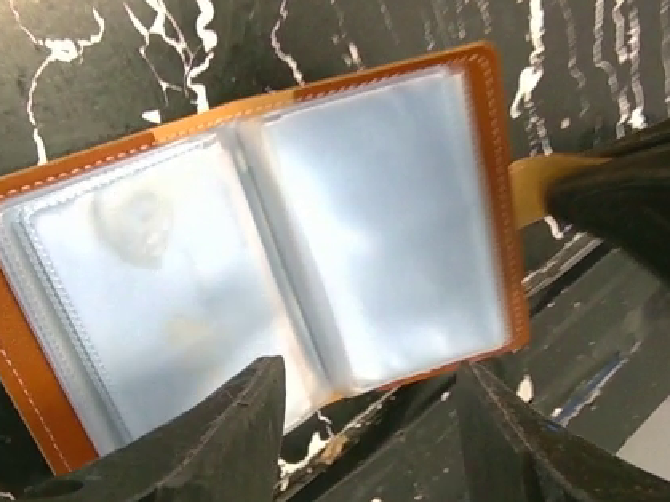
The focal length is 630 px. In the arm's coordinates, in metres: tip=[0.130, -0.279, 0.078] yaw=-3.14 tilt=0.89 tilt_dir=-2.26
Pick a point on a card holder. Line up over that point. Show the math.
Card holder: pixel (322, 226)
Where the gripper would land: (263, 327)
Offset right in the picture ≈ 0.015 m
Offset up in the picture ≈ 0.031 m
Picture right, in the arm's axes = (cos(yaw), sin(yaw)) = (cos(-3.14), sin(-3.14)) = (-1.000, -0.002)
Picture up, in the arm's axes = (-sin(yaw), cos(yaw)) = (0.002, -1.000)
Move = offset right * picture right + offset up * picture up = 0.015 * (-1.000, -0.002) + 0.031 * (0.002, -1.000) = (-0.015, -0.031) m
Goal = tip + move = (0.130, -0.279) + (-0.015, -0.031) = (0.115, -0.310) m
Distance to move = sqrt((-0.015)^2 + (-0.031)^2) = 0.034 m
Already lined up (within 0.02 m)? 0.034 >= 0.02, so no
